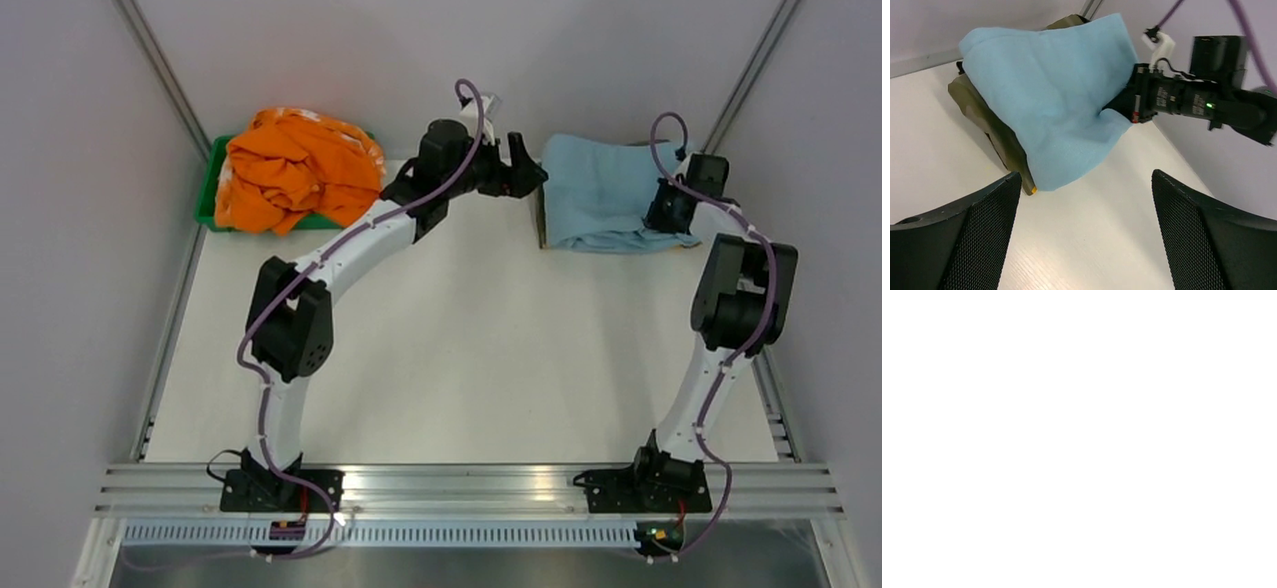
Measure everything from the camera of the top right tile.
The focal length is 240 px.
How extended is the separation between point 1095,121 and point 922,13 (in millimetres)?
295

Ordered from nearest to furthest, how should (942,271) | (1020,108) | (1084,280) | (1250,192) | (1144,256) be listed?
(942,271)
(1020,108)
(1084,280)
(1144,256)
(1250,192)

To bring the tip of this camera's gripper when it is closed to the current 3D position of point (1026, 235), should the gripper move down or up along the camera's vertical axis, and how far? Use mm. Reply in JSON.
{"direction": "down", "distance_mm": 114}

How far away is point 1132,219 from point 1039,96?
28.5cm

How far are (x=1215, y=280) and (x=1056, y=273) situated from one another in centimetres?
32.1

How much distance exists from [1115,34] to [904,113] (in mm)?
386

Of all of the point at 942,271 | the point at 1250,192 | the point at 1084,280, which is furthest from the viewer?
the point at 1250,192

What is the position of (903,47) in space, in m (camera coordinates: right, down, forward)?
(-0.274, -0.148, 0.351)

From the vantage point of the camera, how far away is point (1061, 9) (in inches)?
21.93

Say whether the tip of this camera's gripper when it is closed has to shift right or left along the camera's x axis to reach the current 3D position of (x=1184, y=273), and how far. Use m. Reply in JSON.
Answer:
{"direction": "right", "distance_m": 0.043}

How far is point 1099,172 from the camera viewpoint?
0.457m

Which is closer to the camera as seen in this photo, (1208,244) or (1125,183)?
(1208,244)

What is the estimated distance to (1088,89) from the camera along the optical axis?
1.462 feet

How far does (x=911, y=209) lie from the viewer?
29.4 cm

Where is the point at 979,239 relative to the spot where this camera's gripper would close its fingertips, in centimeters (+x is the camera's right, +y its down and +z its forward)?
(-4.0, 1.8, -5.7)

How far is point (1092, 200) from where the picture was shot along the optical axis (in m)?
0.425

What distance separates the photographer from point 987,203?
0.098 meters

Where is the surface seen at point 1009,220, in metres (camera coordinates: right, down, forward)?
(-0.041, 0.040, 0.126)

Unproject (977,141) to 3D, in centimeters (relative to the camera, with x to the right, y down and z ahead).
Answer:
(-17.1, -0.7, 36.7)

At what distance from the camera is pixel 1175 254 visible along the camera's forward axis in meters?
0.108

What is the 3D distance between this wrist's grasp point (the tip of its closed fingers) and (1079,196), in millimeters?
276

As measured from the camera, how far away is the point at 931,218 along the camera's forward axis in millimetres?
77

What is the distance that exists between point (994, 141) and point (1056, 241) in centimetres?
18.0

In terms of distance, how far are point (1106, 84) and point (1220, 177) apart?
16.52 inches

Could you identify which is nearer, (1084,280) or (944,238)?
(944,238)

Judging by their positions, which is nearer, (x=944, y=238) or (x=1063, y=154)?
(x=944, y=238)

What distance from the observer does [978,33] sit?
32.1 cm
